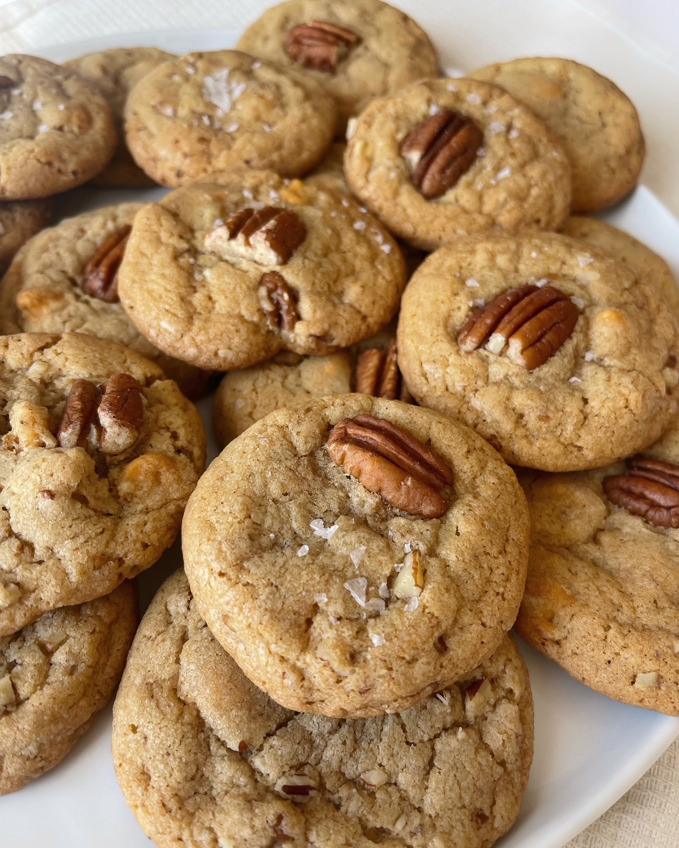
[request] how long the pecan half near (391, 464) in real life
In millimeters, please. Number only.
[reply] 29
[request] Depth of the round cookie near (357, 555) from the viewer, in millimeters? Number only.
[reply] 187
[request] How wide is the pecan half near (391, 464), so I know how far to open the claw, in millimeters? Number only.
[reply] 14
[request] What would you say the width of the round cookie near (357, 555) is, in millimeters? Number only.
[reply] 67
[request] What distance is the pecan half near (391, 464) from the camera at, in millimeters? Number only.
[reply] 195
